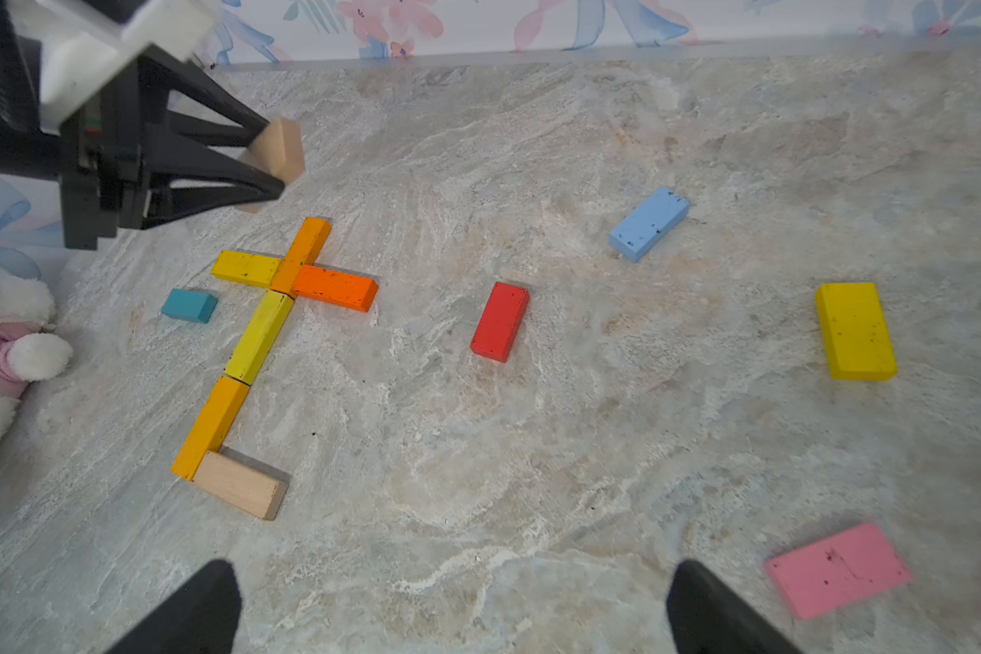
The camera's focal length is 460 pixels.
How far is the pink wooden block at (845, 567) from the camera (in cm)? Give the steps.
Actual span ≈ 6.4 cm
Edge pixels: (782, 593), (894, 549)
Span in the image = √((894 − 782)² + (593 − 549)²) = 120 px
Depth = focal length × actual span ÷ span in the image = 460 × 6.4 ÷ 120 = 24.5 cm
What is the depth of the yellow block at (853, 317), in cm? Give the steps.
Actual span ≈ 6.3 cm
Edge pixels: (846, 283), (866, 380)
Span in the image = √((866 − 846)² + (380 − 283)²) = 99 px
Depth = focal length × actual span ÷ span in the image = 460 × 6.3 ÷ 99 = 29.3 cm
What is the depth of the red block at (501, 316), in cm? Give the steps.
Actual span ≈ 6.3 cm
Edge pixels: (487, 357), (513, 286)
Span in the image = √((513 − 487)² + (357 − 286)²) = 76 px
Depth = focal length × actual span ÷ span in the image = 460 × 6.3 ÷ 76 = 38.1 cm
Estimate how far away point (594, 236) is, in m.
0.41
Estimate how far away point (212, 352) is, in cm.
48.3
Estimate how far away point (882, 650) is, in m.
0.25
